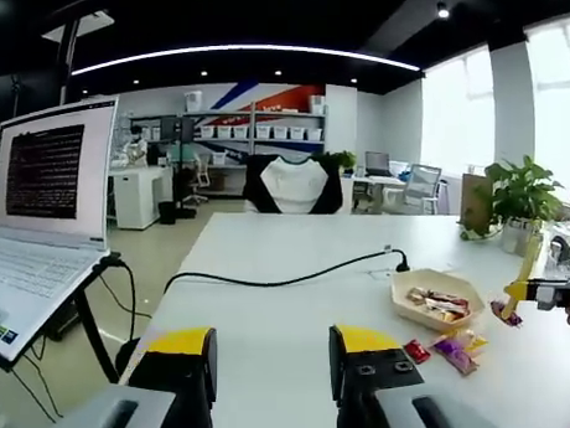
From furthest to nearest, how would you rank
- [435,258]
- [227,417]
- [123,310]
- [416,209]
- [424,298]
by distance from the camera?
1. [416,209]
2. [123,310]
3. [435,258]
4. [424,298]
5. [227,417]

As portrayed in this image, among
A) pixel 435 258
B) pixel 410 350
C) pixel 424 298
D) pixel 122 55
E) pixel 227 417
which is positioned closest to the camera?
pixel 227 417

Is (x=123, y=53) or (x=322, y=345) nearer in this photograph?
(x=322, y=345)

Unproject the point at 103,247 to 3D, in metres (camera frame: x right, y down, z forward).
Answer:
(-0.270, 0.051, 0.318)

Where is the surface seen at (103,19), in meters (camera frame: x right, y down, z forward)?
(-1.818, -1.985, 1.584)

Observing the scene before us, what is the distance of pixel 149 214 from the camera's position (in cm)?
314.3

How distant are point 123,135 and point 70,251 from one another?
5.543 metres

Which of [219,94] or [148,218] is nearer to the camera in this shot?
[148,218]

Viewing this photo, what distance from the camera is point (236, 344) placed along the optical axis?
33.8 centimetres

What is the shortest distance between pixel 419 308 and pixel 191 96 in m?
5.170

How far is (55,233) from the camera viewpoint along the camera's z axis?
30.2cm

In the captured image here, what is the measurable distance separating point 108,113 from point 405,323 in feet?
1.965

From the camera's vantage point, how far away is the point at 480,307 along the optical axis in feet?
1.221

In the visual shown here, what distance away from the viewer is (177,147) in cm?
382.5

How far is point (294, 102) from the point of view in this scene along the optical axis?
491.0 cm

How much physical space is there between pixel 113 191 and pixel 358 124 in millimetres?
4499

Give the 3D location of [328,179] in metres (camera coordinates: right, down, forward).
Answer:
(0.212, -0.166, 1.235)

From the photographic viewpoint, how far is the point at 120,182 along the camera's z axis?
2.740m

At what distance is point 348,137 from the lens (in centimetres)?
487.2

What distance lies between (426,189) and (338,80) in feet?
10.665

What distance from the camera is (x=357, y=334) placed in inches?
3.86

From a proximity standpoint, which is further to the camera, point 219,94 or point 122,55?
point 219,94

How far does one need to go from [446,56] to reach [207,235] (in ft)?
12.847
